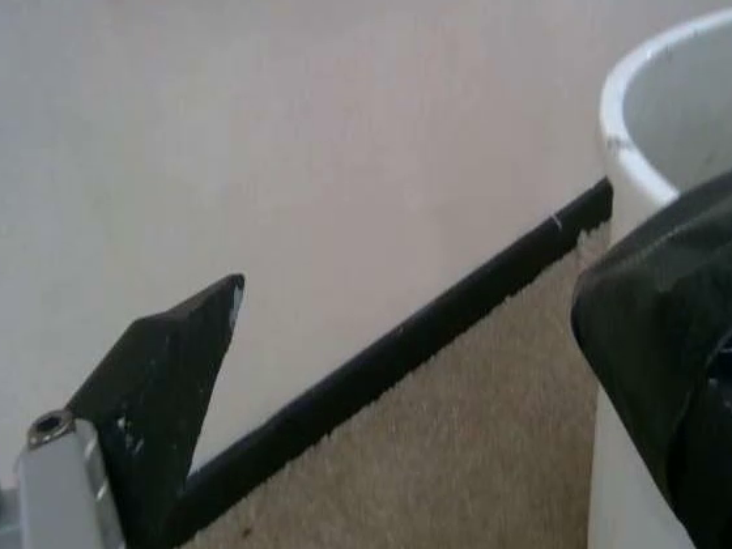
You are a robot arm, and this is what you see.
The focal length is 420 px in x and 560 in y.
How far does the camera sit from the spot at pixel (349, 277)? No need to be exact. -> 0.41 meters
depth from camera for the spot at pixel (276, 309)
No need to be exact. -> 0.39 meters
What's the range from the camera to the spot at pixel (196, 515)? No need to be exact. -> 0.41 meters
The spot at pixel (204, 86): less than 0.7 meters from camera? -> yep
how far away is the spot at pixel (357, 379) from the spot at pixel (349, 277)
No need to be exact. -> 0.09 meters
